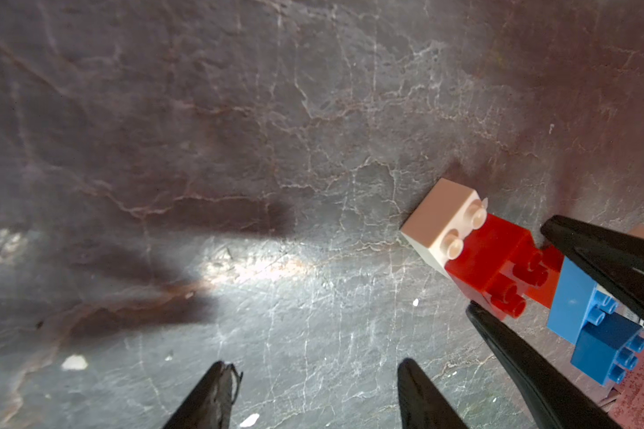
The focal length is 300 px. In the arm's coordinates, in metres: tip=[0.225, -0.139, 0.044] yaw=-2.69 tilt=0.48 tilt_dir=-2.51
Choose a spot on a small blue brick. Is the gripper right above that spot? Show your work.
Small blue brick: at (609, 344)
Where the gripper would land: (275, 308)
Offset right in the image ~ 0.197 m
Offset up in the image ~ -0.063 m
Image right, in the arm's axes = (cos(yaw), sin(yaw)) = (cos(-2.69), sin(-2.69)) = (-0.900, -0.436)
Image up, in the arm's axes = (-sin(yaw), cos(yaw)) = (0.436, -0.900)
Move = offset right * image right + offset up * image up = 0.197 * (-0.900, -0.436) + (-0.063) * (0.436, -0.900) = (-0.205, -0.029) m
Goal = tip + move = (0.225, -0.139) + (-0.205, -0.029) = (0.020, -0.168) m
Length of the move = sqrt((-0.205)**2 + (-0.029)**2) = 0.207 m
Lined up (within 0.02 m)? 0.207 >= 0.02, so no
